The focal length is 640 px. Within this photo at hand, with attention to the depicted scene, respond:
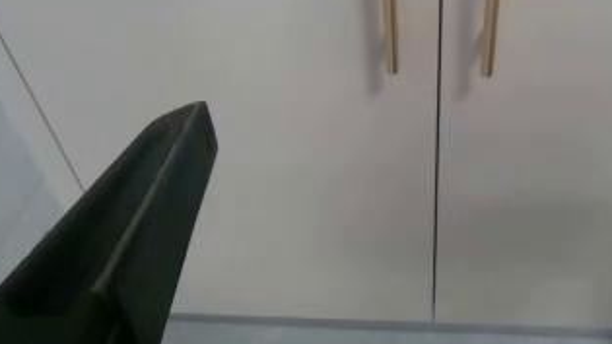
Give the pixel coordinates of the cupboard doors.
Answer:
(251, 82)

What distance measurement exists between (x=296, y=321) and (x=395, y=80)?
52.9 centimetres

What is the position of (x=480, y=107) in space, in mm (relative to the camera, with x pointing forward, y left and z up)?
(559, -159, 58)

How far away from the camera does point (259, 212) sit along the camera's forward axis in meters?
0.719

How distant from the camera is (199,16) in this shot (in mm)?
538

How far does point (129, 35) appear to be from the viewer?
567mm

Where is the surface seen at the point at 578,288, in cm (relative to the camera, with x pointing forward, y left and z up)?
(74.0, -33.1, -14.3)

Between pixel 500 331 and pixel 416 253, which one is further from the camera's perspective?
pixel 500 331

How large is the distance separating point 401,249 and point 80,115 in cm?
36.7

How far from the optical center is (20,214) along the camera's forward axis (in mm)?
698

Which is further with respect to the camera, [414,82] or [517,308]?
[517,308]

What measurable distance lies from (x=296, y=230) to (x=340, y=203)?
0.074 m

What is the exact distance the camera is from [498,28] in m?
0.493

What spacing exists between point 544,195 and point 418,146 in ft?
0.485

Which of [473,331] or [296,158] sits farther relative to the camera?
[473,331]

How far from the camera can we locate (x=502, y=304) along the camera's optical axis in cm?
78.9

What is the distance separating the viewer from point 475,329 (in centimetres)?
92.8

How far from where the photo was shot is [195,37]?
556 mm
